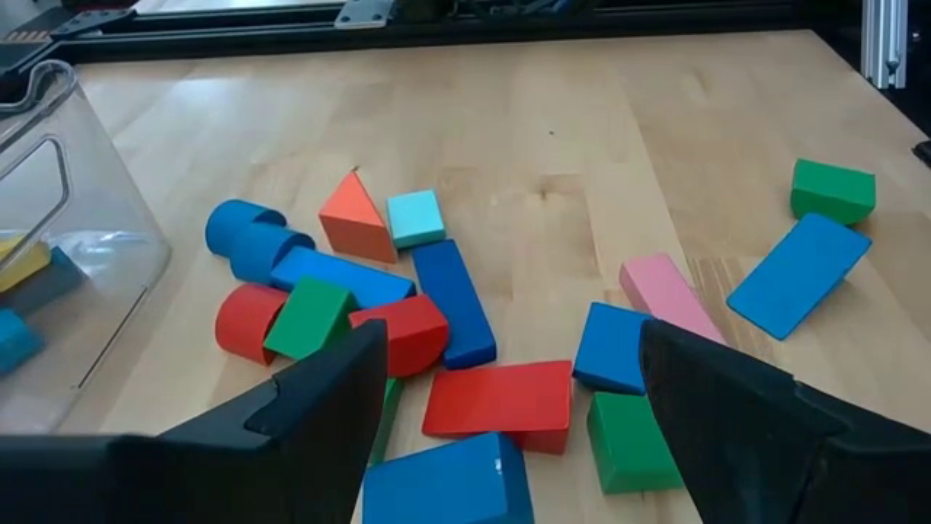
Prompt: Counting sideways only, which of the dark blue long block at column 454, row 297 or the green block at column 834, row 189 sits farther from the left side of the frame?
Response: the green block

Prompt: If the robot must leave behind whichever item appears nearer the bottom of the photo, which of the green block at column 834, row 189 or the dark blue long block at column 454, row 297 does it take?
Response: the green block

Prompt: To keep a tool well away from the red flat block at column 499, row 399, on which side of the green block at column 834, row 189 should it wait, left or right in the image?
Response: right

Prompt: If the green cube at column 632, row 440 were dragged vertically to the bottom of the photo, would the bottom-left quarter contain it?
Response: no

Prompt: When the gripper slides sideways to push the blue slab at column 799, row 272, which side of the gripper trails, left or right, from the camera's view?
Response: left

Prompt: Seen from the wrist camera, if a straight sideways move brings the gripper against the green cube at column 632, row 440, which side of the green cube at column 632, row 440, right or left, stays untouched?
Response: right

